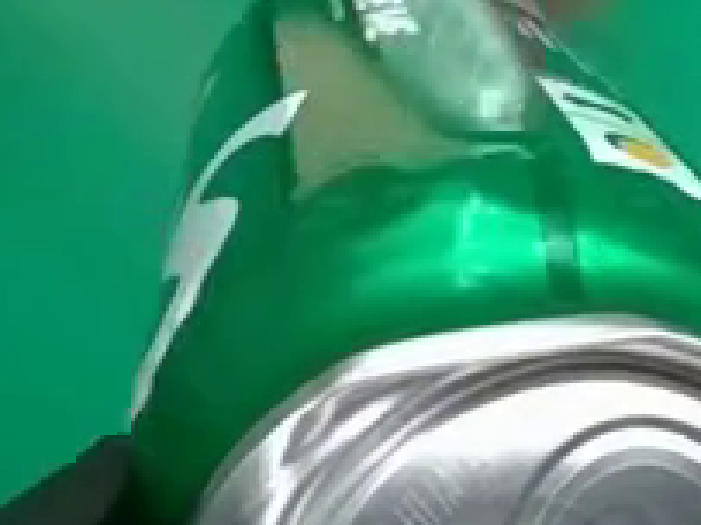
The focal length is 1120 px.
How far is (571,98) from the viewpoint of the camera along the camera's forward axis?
0.112 meters

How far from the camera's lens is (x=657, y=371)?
0.080 metres

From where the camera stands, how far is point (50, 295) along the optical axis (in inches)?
14.37

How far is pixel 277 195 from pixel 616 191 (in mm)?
29

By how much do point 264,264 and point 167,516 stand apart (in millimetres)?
21

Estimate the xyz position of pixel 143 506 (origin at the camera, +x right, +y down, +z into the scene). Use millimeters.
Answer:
(-17, 20, 92)

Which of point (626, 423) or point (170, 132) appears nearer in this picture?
point (626, 423)

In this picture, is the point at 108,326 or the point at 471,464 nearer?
the point at 471,464

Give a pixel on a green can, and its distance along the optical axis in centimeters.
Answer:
(478,281), 8.2 centimeters

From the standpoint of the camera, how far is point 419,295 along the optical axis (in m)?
0.081

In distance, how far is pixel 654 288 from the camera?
3.27 inches

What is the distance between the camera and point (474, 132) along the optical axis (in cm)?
9.9

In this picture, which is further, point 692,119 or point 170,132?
point 170,132

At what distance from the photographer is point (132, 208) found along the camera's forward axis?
1.174 ft

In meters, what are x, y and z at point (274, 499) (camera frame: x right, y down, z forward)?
(-0.005, 0.017, 0.081)

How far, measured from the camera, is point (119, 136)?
35.7 centimetres

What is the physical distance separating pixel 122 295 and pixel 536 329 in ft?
0.966
